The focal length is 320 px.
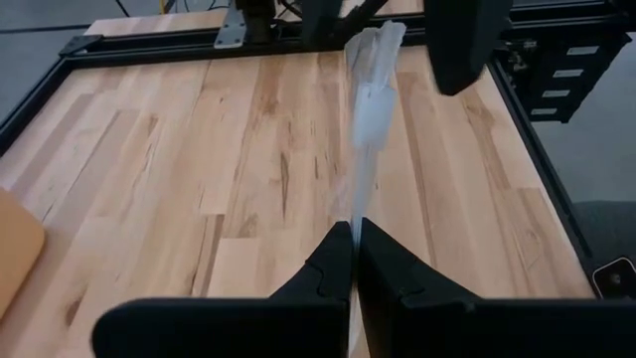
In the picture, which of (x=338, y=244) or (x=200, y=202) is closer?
(x=338, y=244)

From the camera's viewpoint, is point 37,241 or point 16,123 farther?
point 16,123

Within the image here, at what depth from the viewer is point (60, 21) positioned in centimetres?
261.3

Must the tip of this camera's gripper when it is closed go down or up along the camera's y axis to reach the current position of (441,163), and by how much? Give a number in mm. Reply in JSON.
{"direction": "up", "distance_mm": 42}

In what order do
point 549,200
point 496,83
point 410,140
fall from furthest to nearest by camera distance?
1. point 496,83
2. point 410,140
3. point 549,200

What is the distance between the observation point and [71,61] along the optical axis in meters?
0.575

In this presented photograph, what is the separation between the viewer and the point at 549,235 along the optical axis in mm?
326

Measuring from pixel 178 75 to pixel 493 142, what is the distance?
50.2cm

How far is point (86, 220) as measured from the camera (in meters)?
0.384

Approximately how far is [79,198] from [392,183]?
0.391 meters

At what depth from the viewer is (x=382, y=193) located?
374mm

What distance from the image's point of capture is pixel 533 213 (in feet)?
1.123

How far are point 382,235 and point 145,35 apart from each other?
2.275 feet

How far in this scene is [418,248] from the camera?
1.082 feet

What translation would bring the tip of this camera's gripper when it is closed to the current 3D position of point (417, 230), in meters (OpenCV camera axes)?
(0.093, 0.032, 0.233)

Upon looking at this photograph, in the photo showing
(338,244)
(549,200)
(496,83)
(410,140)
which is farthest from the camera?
(496,83)

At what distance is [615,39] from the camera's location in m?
0.516

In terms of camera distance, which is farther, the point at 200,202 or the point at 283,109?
the point at 283,109

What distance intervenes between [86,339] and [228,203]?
0.609ft

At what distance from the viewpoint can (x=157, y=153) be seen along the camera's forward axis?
0.440 meters

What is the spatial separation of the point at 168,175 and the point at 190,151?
44 millimetres

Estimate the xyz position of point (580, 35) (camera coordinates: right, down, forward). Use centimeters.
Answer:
(42.2, -23.8, 51.6)

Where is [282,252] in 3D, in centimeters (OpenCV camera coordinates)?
(-4.0, 7.4, 34.0)

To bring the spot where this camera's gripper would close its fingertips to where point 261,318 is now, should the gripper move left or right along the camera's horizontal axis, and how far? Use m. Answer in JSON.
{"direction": "left", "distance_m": 0.016}

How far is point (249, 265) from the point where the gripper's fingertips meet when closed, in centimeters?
24.9

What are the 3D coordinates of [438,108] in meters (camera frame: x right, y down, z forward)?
(0.165, -0.102, 0.449)

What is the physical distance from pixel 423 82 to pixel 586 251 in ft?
0.979
